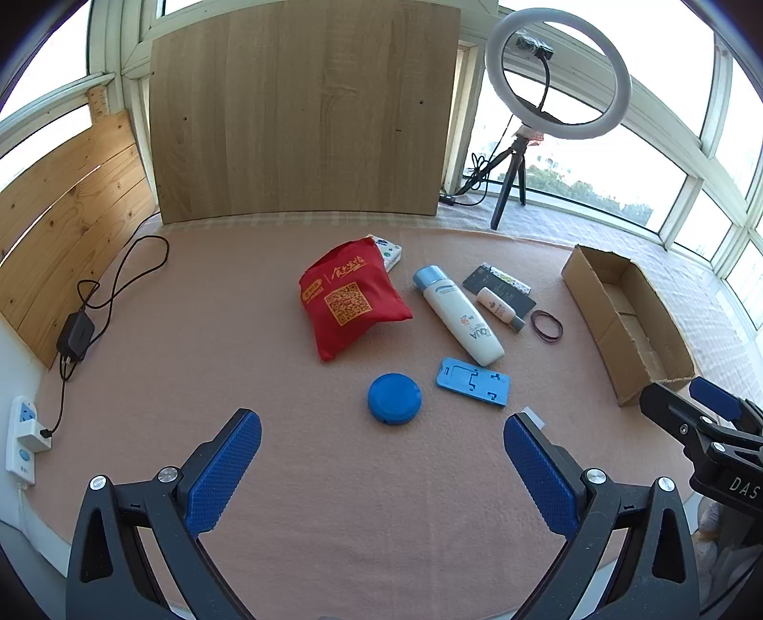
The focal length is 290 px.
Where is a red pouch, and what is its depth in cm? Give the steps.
Position in the image: (348, 291)
Opposite edges: (309, 315), (387, 275)
Span in pixels = √((387 - 309)² + (315 - 275)²) = 88 px
True span ≈ 9.2 cm
Distance from the camera = focal length × true span / span in pixels = 290 × 9.2 / 88 = 30.3 cm
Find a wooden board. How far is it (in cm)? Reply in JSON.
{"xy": [295, 104], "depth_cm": 35.7}
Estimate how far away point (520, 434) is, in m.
0.091
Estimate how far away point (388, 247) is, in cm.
38.1
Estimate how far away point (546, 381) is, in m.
0.298
